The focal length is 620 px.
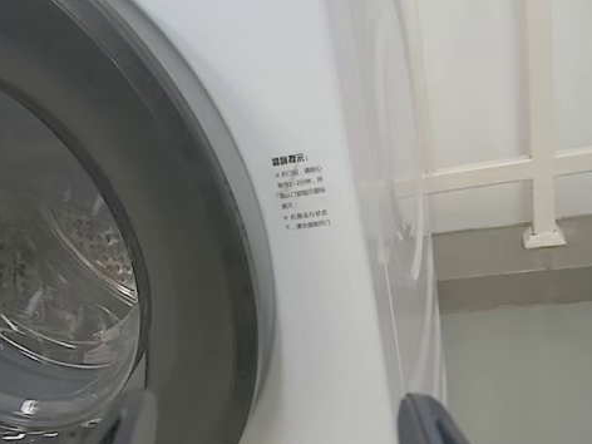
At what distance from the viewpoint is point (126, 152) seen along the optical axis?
13.40 inches

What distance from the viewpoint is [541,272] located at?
104.4cm

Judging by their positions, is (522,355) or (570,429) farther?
(522,355)

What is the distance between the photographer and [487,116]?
108.5 centimetres

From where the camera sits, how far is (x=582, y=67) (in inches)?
40.87

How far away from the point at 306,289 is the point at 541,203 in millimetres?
813

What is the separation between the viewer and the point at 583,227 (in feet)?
3.765

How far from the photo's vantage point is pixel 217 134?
1.143ft

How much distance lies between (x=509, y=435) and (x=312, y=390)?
19.81 inches

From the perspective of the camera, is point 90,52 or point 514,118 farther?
point 514,118

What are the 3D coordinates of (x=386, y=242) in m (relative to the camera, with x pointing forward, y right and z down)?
(0.415, 0.060, 0.015)

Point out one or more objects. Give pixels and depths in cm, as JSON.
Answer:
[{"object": "white railing", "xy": [534, 172], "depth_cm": 106.7}]

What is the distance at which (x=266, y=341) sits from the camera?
375 mm

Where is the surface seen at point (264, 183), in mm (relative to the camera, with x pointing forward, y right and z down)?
(364, -19, -22)

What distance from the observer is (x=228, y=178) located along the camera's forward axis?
34.4cm

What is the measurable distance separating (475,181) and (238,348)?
2.667 ft

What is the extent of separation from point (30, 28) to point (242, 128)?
124mm

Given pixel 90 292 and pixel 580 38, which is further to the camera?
pixel 580 38
